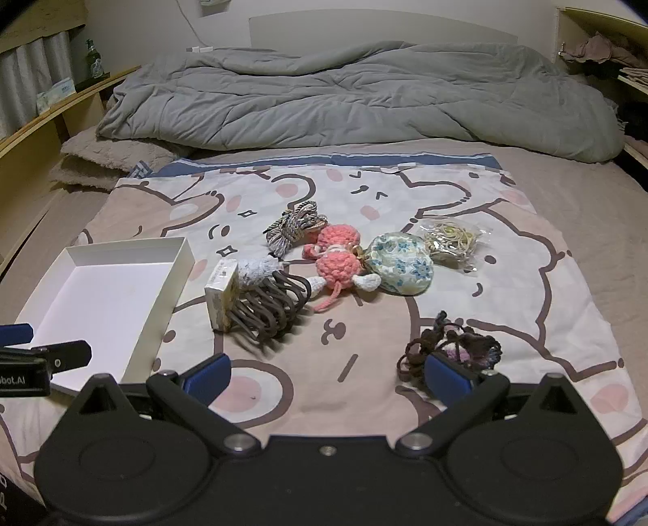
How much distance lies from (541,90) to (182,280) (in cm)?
122.2

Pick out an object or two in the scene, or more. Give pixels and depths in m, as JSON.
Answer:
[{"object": "shallow white box", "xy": [162, 295], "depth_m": 0.352}, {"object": "pink crochet toy", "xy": [338, 255], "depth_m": 0.375}, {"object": "floral pouch", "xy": [403, 263], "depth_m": 0.380}, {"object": "small yellow packet", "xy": [223, 295], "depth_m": 0.309}, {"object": "crumpled grey duvet", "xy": [357, 93], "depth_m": 0.762}]

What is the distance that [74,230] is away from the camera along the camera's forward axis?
1.877 feet

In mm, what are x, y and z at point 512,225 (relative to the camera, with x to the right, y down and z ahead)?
(317, -97, 453)

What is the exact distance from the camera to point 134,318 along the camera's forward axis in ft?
1.216

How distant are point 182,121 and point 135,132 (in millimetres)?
149

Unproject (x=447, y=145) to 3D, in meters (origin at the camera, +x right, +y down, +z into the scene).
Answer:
(0.316, -0.368, 0.716)

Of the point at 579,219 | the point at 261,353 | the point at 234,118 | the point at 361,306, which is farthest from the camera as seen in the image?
the point at 234,118

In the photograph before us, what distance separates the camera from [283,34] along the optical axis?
917 millimetres

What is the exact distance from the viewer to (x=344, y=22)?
0.867 meters

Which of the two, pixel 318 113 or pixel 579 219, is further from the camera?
pixel 318 113

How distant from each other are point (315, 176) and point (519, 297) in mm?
438

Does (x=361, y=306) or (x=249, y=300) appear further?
(x=361, y=306)

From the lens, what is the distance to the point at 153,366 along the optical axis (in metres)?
0.318

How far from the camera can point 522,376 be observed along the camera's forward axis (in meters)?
0.282

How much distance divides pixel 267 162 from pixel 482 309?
558 mm

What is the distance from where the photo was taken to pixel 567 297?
341 mm

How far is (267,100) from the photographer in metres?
0.737
